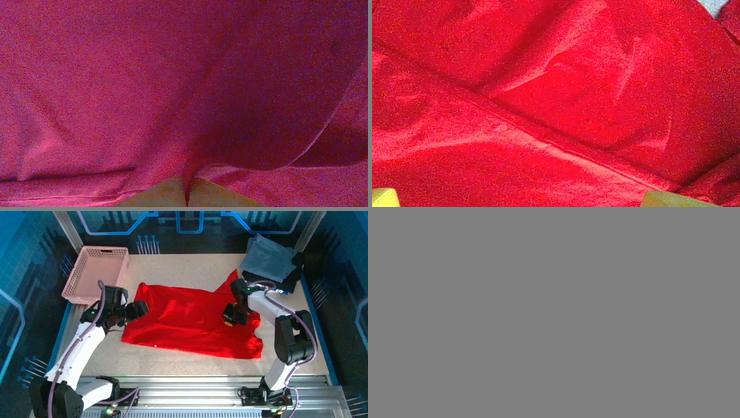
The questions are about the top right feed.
TCP to the red cloth at <523, 99> along tool axis (centimetres) = 17
